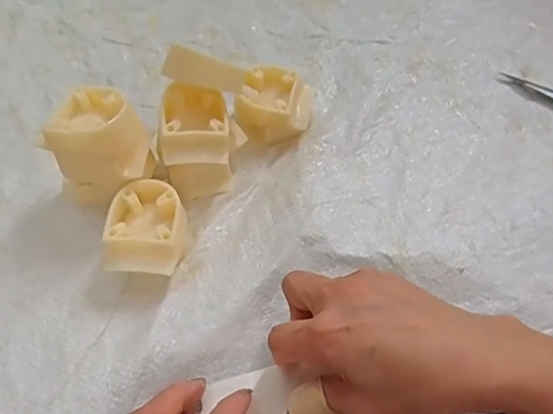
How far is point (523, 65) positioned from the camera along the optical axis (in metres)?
0.475

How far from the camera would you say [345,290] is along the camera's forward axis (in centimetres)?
25.9

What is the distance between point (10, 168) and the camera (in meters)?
0.389

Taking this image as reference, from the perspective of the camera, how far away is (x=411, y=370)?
9.05 inches

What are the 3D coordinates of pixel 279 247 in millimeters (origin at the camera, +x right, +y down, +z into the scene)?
(2, 28, 346)

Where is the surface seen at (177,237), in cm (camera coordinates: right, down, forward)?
(-6.4, 1.9, 32.2)

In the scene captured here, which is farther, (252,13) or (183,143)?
(252,13)

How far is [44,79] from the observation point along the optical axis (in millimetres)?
442

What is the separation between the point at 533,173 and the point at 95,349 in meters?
0.350

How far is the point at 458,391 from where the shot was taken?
22.4 centimetres

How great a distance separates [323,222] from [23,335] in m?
0.209

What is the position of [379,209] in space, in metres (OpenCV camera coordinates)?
(0.077, 0.002, 0.371)

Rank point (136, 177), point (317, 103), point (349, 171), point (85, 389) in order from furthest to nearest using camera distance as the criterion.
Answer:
point (317, 103)
point (349, 171)
point (136, 177)
point (85, 389)

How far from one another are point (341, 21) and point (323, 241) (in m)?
0.258

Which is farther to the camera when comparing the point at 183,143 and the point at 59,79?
the point at 59,79

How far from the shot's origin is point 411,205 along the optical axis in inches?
14.71

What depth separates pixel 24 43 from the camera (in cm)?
46.3

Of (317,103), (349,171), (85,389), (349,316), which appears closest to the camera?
(349,316)

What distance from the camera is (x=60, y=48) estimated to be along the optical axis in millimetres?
462

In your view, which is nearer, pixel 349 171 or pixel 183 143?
pixel 183 143

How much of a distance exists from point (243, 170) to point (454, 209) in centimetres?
16.4

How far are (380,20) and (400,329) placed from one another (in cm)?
35.7

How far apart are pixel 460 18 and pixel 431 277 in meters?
0.305
